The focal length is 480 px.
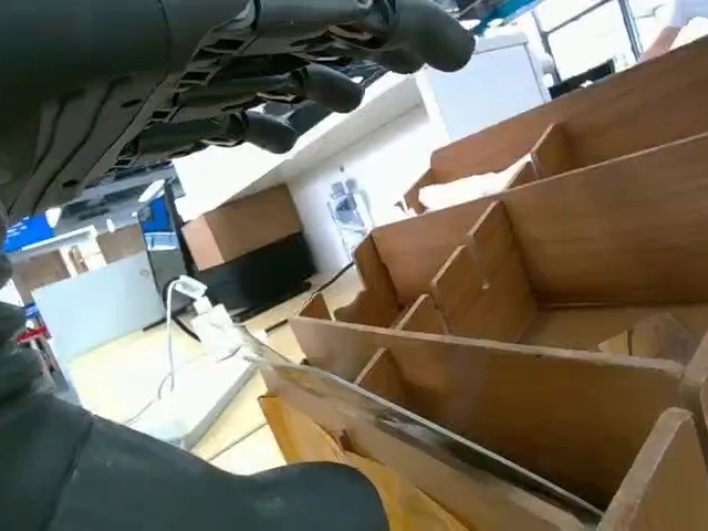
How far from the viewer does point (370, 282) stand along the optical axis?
0.268 metres

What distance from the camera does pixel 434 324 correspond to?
176mm

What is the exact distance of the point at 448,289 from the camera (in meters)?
0.179

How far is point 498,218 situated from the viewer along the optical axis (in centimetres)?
19.0

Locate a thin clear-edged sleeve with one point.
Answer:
(409, 427)

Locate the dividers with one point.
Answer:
(498, 365)

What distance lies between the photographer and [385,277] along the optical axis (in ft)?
0.888

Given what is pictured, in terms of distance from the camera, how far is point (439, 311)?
17.8cm

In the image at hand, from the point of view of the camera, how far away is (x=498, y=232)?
7.49 inches

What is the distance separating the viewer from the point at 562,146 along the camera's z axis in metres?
0.204
